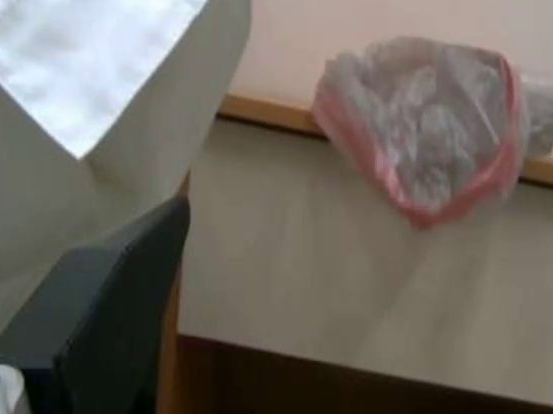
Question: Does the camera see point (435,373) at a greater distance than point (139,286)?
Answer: Yes.

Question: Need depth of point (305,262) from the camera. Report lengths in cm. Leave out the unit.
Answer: 43.0

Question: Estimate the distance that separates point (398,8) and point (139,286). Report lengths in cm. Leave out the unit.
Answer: 67.8

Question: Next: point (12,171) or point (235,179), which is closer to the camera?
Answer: point (12,171)

